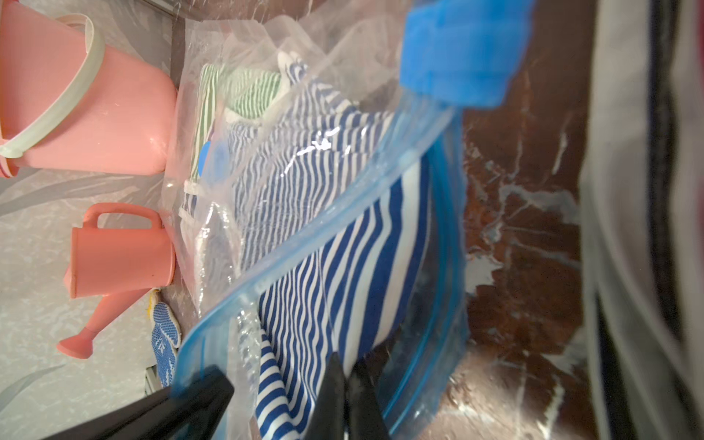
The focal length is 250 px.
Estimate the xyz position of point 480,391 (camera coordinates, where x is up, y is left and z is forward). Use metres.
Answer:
(-0.067, -0.057, 0.104)

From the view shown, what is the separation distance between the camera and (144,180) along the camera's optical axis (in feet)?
1.68

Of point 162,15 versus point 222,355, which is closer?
point 222,355

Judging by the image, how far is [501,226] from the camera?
10.0 centimetres

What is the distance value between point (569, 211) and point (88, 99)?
0.47 meters

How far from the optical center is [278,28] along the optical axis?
0.21 meters

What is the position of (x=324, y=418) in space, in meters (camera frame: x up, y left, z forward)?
(-0.047, 0.005, 0.064)

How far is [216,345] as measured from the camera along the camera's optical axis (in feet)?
0.37

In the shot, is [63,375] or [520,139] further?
[63,375]

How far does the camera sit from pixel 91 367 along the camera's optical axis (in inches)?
18.99

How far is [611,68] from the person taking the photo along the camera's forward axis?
72 millimetres

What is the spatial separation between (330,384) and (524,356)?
75 mm

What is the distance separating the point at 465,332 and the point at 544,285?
0.04 metres

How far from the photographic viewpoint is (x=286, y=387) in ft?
0.55

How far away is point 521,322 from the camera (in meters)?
0.10

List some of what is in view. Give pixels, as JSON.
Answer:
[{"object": "blue slider clip", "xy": [461, 49]}]

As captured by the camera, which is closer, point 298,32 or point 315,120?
point 315,120

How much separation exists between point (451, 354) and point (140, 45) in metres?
0.70
